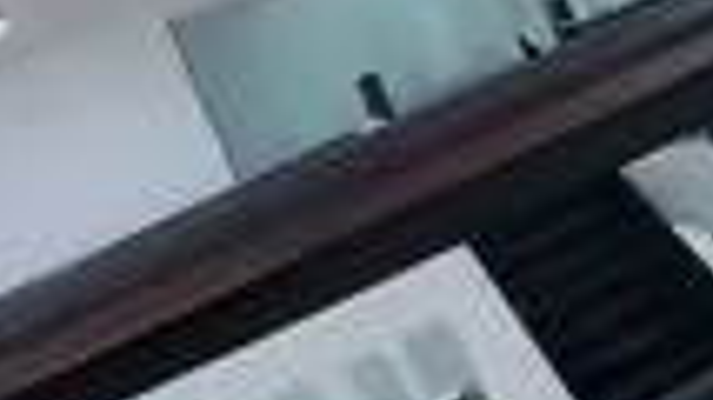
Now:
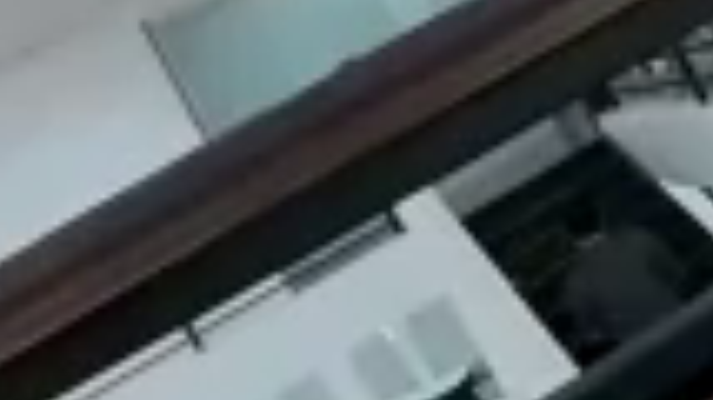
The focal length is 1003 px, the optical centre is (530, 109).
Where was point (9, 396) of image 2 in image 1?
out of view
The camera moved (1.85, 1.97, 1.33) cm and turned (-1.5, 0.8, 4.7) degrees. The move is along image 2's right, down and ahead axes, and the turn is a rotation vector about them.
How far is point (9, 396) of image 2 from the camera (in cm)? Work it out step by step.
In image 1: out of view, so can't triangulate
Estimated depth ≈ 48.9 cm
